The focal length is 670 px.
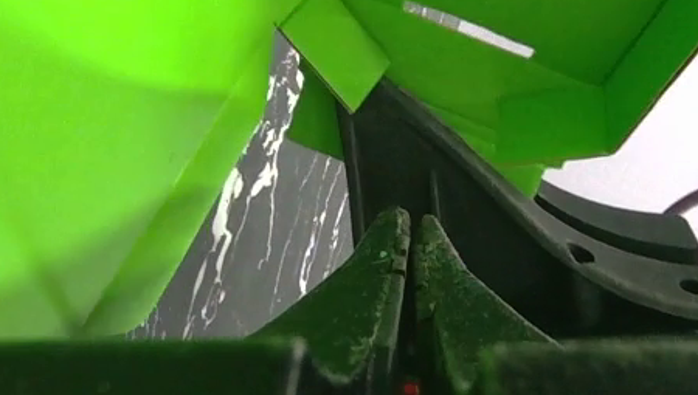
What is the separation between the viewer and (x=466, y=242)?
0.617ft

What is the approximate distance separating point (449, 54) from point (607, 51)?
0.040 meters

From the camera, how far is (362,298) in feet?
0.313

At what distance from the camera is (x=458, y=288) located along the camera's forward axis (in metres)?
0.098

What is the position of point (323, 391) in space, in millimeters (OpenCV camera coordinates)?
(-1, 12, 43)

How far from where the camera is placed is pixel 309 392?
0.041m

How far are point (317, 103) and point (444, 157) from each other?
1.55 inches

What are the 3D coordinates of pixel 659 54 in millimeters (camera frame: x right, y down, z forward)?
(68, -31, 139)

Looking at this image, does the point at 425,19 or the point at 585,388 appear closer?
the point at 585,388

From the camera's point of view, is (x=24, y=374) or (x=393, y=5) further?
(x=393, y=5)

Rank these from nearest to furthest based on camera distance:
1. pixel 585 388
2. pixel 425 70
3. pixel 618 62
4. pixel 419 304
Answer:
pixel 585 388 < pixel 419 304 < pixel 618 62 < pixel 425 70

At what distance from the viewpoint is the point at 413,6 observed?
16.3cm

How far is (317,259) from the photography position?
384 millimetres

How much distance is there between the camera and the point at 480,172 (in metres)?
0.177

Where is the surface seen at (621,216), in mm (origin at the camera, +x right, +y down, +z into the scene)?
(86, 6, 206)

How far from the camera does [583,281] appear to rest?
0.175 m

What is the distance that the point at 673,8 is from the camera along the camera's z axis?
13.4cm

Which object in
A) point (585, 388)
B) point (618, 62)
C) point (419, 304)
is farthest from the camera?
point (618, 62)

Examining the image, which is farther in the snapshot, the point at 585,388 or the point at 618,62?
the point at 618,62

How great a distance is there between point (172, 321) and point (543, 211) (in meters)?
0.117

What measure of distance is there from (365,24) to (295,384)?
148 millimetres

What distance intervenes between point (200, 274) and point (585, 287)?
122 mm

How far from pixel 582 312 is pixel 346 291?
0.339ft
